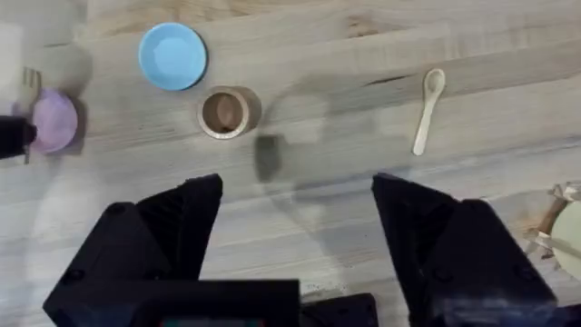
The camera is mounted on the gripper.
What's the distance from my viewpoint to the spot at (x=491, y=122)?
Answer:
17.0 in
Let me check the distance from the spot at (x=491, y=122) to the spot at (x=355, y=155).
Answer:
7.2 in
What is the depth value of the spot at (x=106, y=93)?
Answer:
16.1 in
